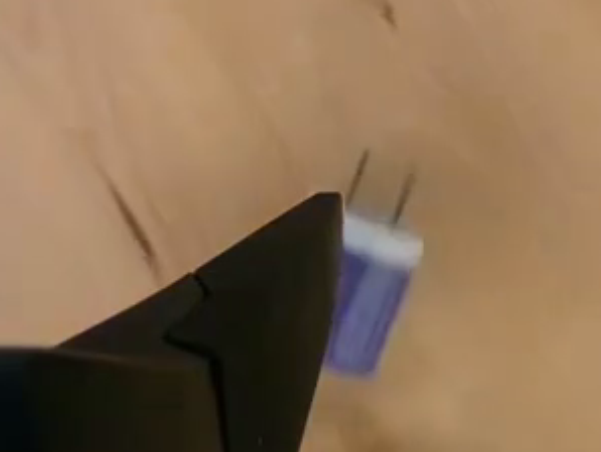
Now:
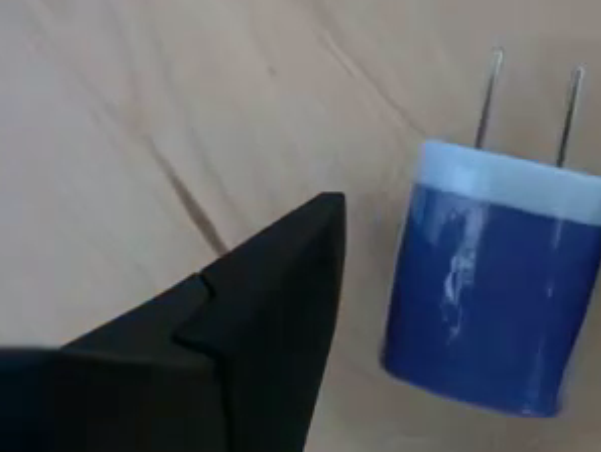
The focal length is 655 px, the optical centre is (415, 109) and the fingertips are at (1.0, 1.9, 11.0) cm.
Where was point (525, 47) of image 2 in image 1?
[385, 139]
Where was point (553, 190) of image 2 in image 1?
[389, 244]
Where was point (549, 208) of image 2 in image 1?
[385, 255]
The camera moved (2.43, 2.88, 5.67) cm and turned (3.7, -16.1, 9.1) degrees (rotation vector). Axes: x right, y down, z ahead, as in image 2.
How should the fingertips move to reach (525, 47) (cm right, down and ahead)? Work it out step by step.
In image 1: (385, 139)
Lens distortion: small
Without the rotation = (385, 139) rotated by (-3.7, 16.1, -9.1) degrees = (580, 173)
Disparity in y = 173 - 47 = 126 px
Pixels from centre = 173 - 109 = 64 px
Depth = (focal length * move down - pixels from centre * move ahead) / disparity = (655 * 2.88 - 64 * 5.67) / 126 = (1886.4 - 362.88) / 126 = 1523.52 / 126 = 12.1 cm
Right of the camera = (x - centre x) * depth / focal length = (525 - 415) * 12.1 / 655 = 2.0 cm
Down from the camera = (y - centre y) * depth / focal length = (47 - 109) * 12.1 / 655 = -1.1 cm
From the fingertips = (right, down, depth) - fingertips = (2.0, -1.1, 12.1) - (1.0, 1.9, 11.0) = (1.0, -3.0, 1.1) cm
Would the fingertips close on that exact spot? no
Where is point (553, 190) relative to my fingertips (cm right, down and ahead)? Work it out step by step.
In image 1: (389, 244)
Lens distortion: small
Without the rotation = (389, 244) rotated by (-3.7, 16.1, -9.1) degrees = (603, 282)
Disparity in y = 282 - 190 = 92 px
Pixels from centre = 282 - 109 = 173 px
Depth = (focal length * move down - pixels from centre * move ahead) / disparity = (655 * 2.88 - 173 * 5.67) / 92 = (1886.4 - 980.91) / 92 = 905.49 / 92 = 9.8 cm
Right of the camera = (x - centre x) * depth / focal length = (553 - 415) * 9.8 / 655 = 2.1 cm
Down from the camera = (y - centre y) * depth / focal length = (190 - 109) * 9.8 / 655 = 1.2 cm
From the fingertips = (right, down, depth) - fingertips = (2.1, 1.2, 9.8) - (1.0, 1.9, 11.0) = (1.1, -0.7, -1.2) cm
Would the fingertips close on that exact spot? yes
